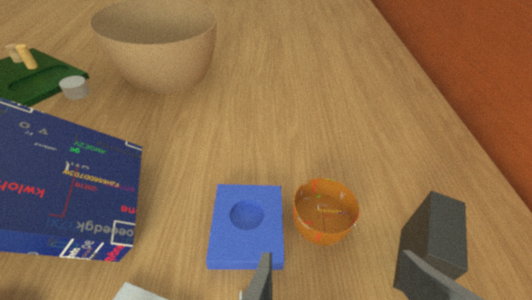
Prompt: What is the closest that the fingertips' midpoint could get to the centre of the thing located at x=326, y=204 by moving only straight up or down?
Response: 0.128 metres

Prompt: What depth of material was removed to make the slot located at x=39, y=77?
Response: 0.005 metres

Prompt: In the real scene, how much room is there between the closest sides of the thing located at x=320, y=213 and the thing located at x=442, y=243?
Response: 0.055 metres

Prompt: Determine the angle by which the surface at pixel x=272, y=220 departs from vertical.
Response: 90°

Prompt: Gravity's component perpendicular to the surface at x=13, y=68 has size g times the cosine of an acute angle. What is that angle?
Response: 0°

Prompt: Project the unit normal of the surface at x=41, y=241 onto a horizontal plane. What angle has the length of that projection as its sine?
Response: 90°

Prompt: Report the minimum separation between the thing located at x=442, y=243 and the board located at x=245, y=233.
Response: 0.117 metres

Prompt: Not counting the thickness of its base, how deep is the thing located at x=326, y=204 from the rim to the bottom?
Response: 0.026 metres

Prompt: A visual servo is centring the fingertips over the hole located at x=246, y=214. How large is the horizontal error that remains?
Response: 0.127 metres

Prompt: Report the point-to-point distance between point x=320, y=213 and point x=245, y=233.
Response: 0.096 metres

